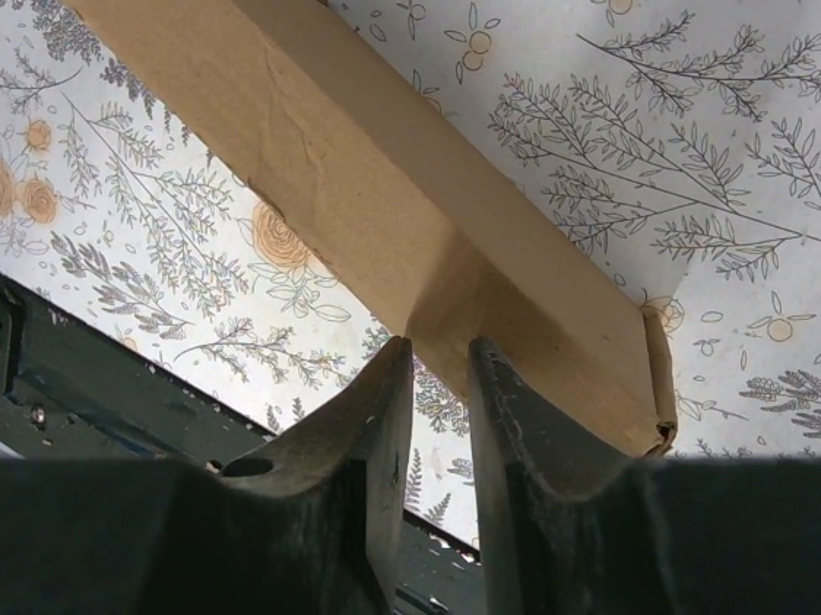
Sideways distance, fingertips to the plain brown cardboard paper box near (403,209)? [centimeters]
left: 0.8 centimeters
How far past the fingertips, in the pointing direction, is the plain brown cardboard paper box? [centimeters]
2.6 centimeters
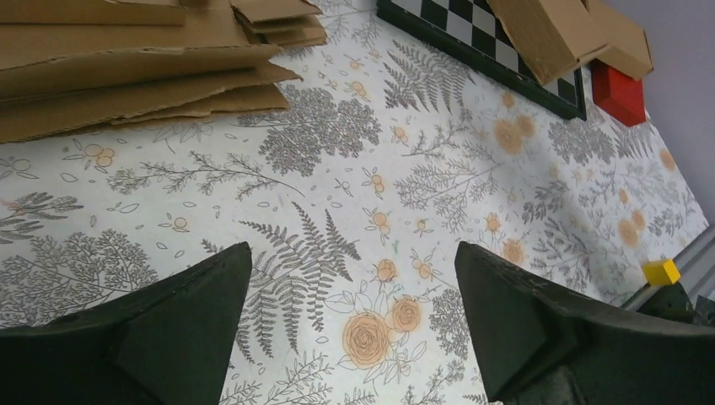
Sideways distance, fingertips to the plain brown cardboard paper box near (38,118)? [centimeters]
left: 16.7 centimeters
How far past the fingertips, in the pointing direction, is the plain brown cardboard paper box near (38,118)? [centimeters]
7.5 centimeters
